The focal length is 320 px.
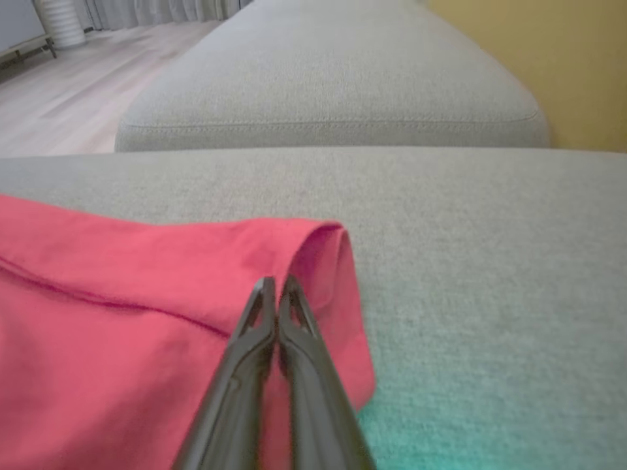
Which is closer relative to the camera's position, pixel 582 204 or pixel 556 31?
pixel 582 204

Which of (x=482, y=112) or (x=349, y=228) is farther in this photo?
(x=482, y=112)

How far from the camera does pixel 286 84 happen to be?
0.401 m

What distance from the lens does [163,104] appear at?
1.298 feet

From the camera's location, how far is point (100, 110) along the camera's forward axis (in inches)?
53.35

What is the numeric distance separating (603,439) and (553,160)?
0.661 ft

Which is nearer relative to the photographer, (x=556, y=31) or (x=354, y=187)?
(x=354, y=187)

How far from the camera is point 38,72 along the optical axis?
193.9 cm

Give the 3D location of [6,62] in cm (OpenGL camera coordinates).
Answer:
(-227.4, 130.3, -214.8)

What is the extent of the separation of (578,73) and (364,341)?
458 mm

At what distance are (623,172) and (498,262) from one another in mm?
157

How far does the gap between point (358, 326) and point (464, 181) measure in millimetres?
132

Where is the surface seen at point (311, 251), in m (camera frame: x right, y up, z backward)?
(-0.001, -0.006, -0.117)

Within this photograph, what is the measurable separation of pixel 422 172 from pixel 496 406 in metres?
0.145

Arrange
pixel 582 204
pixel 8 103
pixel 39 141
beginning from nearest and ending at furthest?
1. pixel 582 204
2. pixel 39 141
3. pixel 8 103

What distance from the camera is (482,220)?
16.5 centimetres

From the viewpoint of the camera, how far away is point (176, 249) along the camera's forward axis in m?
0.131

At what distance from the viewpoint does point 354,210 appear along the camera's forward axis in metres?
0.168

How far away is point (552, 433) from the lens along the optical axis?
0.090m

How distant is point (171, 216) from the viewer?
160 millimetres

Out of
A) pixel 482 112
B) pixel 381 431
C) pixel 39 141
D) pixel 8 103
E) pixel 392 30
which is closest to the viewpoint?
pixel 381 431

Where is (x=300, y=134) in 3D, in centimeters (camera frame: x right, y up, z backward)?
(-1.6, 11.4, -37.4)

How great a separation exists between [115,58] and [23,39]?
0.624m
